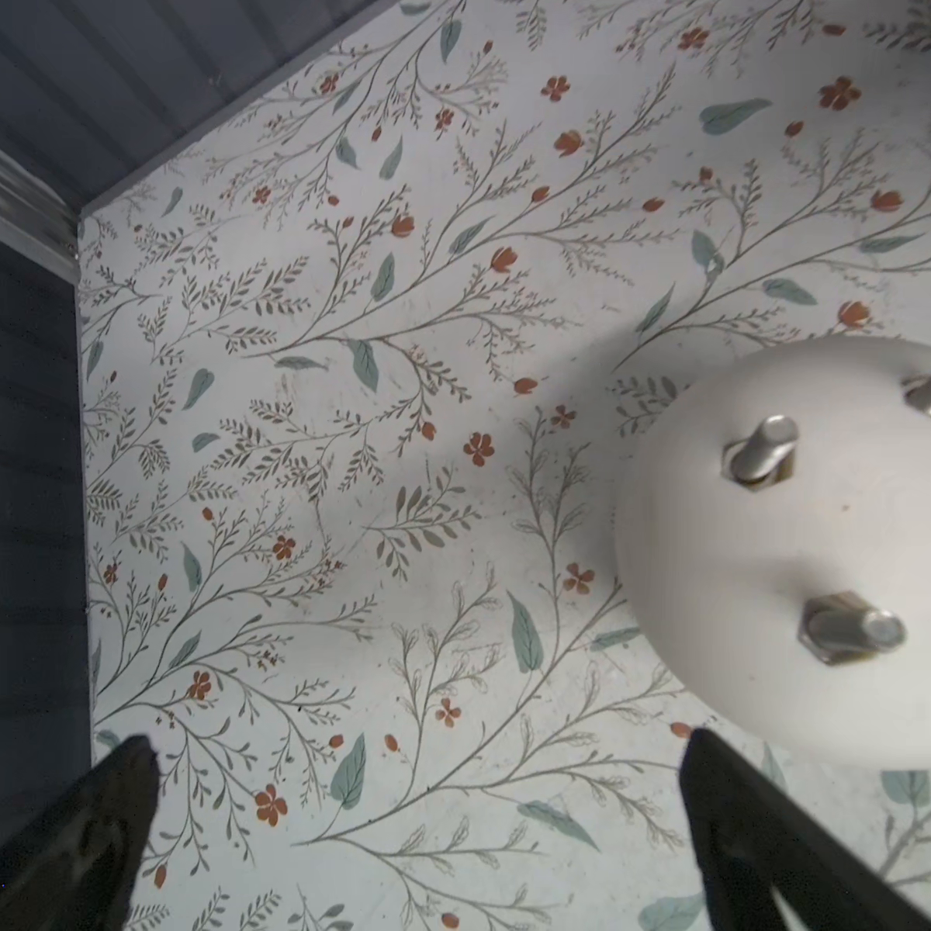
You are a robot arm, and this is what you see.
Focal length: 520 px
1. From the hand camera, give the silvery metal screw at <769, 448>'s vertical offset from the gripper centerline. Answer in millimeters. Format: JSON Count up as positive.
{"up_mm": 39}
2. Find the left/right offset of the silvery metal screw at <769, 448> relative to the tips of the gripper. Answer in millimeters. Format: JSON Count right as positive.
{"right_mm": 79}
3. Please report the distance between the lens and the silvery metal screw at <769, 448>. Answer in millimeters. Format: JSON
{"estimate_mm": 115}
